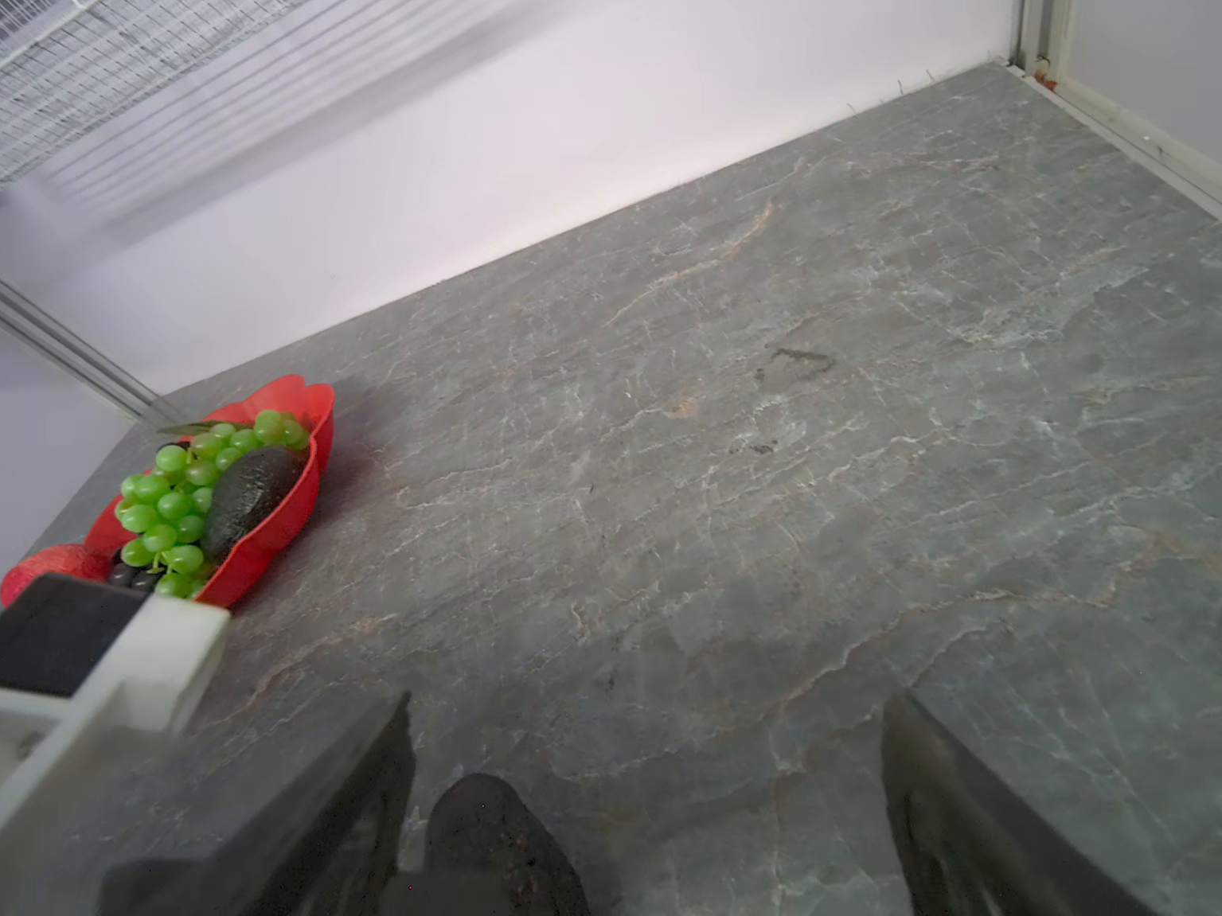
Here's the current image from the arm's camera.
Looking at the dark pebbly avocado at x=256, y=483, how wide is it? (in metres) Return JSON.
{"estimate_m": 0.046}

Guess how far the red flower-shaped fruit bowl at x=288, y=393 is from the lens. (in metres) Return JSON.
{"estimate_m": 0.494}

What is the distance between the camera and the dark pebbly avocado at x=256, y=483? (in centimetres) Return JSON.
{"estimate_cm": 38.9}

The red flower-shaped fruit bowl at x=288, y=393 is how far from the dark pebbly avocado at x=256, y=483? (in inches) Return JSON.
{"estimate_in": 5.2}

